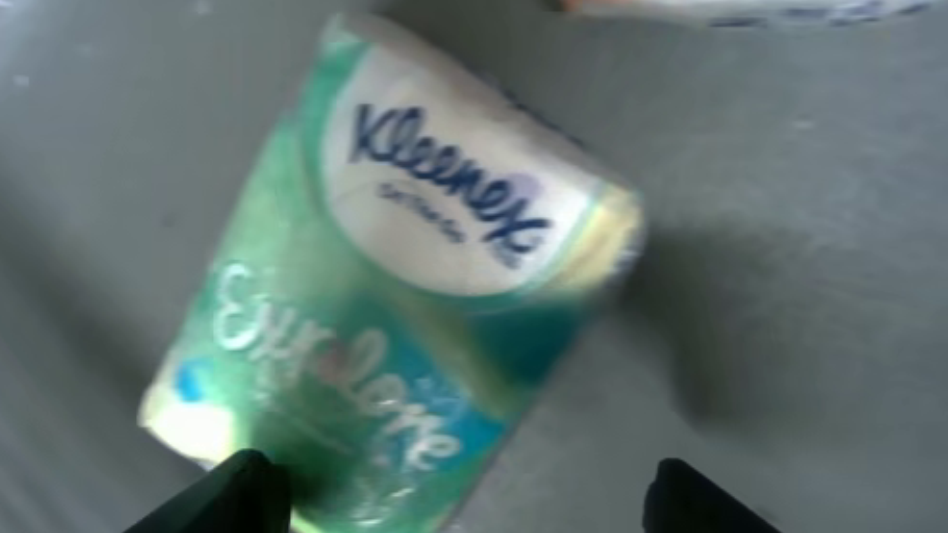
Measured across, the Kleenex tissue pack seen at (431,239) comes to five centimetres.
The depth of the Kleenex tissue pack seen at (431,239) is eight centimetres.
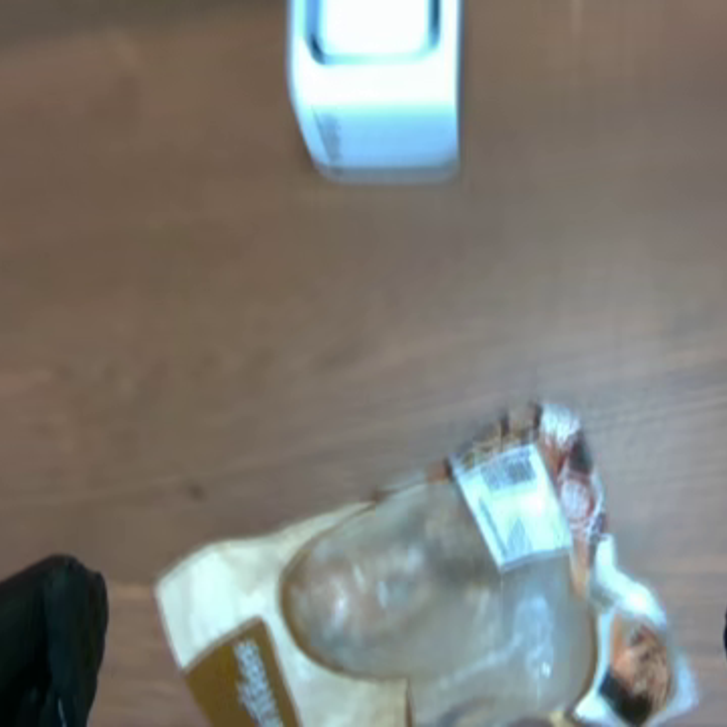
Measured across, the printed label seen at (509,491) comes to four centimetres.
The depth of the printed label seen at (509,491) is thirty centimetres.
